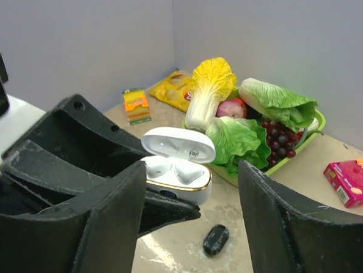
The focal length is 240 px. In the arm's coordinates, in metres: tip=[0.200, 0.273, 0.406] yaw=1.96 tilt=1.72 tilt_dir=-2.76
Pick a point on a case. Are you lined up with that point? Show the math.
Case: pixel (177, 170)
Going straight down, the gripper lands at: (191, 172)
Gap right in the image ≈ -0.010 m
Gap up in the image ≈ 0.003 m
Image right, in the arm's axes = (cos(yaw), sin(yaw)) = (cos(1.96), sin(1.96)) = (-0.379, 0.925)
Image up, in the arm's axes = (-sin(yaw), cos(yaw)) = (-0.925, -0.379)
Move = gap right · image right + gap up · image up = -0.010 · (-0.379, 0.925) + 0.003 · (-0.925, -0.379) = (0.001, -0.010) m
Goal = tip + move = (0.200, 0.273) + (0.001, -0.010) = (0.201, 0.263) m
Length of the move = √(0.001² + (-0.010)²) = 0.010 m
Lined up (within 0.02 m)? 0.010 < 0.02, so yes
